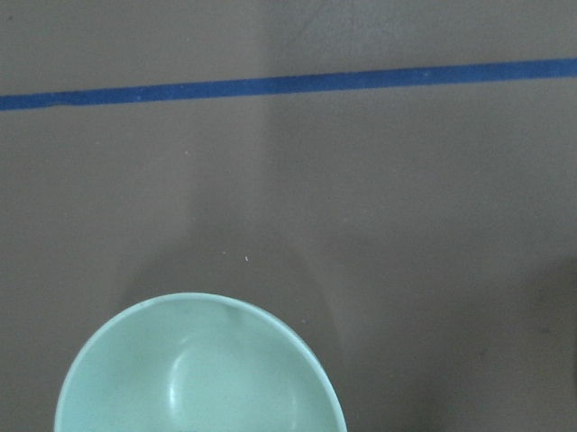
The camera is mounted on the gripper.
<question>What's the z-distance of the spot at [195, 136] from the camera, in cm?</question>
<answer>Roughly 24.8 cm from the viewpoint.</answer>
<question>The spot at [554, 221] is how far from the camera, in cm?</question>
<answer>The camera is 21.5 cm from the spot at [554, 221].</answer>
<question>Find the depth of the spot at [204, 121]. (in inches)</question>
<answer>I'd say 9.7 in.</answer>
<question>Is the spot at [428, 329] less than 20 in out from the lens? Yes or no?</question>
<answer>yes</answer>
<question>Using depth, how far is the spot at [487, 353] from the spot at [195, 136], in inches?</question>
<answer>Straight line: 7.9 in.</answer>
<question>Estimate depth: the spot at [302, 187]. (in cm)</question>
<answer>Depth: 23.7 cm.</answer>
